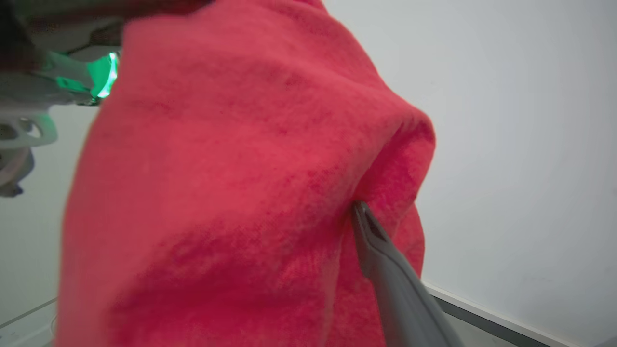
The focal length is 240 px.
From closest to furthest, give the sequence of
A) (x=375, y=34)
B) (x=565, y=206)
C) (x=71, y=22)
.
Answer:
(x=71, y=22), (x=565, y=206), (x=375, y=34)

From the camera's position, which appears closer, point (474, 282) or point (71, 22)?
point (71, 22)

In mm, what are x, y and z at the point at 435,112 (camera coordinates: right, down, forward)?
(294, -185, 539)

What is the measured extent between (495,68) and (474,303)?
22.65 inches

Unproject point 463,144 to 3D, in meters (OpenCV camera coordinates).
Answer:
(0.351, -0.109, 0.526)

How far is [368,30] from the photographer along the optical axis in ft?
1.862

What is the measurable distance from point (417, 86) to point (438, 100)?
0.190ft

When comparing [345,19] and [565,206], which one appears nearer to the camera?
[565,206]

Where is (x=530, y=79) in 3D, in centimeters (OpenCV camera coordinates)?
(41.8, -21.2, 42.2)

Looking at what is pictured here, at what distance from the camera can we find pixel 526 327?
0.556 meters

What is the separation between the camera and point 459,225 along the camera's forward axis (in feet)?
1.929

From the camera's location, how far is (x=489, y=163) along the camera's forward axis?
50.7cm

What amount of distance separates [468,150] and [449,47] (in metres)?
0.223

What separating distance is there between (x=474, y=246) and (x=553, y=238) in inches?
5.99

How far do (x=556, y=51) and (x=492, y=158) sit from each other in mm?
213

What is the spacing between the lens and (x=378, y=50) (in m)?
0.571

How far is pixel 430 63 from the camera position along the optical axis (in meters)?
0.513

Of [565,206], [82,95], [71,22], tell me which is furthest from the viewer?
[565,206]

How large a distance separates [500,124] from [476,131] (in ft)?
0.142

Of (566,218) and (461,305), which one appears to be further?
(461,305)

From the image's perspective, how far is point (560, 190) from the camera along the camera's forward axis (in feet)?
1.457

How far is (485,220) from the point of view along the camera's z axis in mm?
548

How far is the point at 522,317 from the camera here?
558 mm
